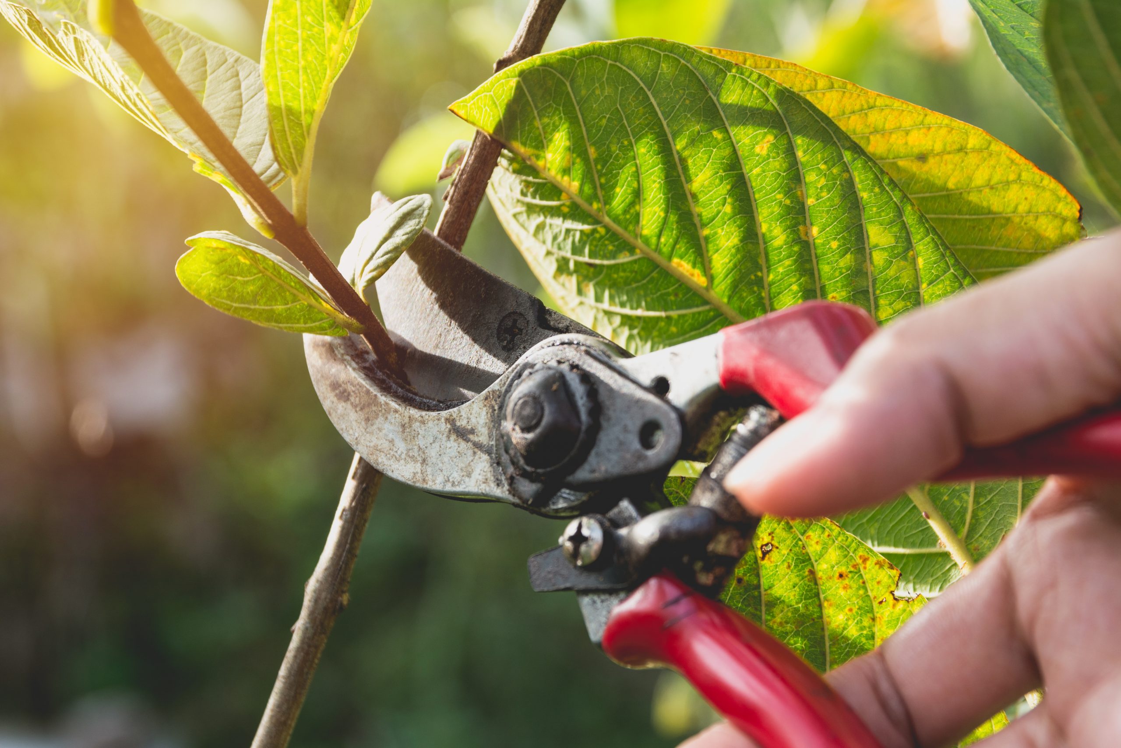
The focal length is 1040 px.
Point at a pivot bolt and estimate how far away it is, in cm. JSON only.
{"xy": [543, 418], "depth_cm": 16.4}
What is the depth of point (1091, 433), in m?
0.13
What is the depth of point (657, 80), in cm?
17.5
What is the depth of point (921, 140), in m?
0.18
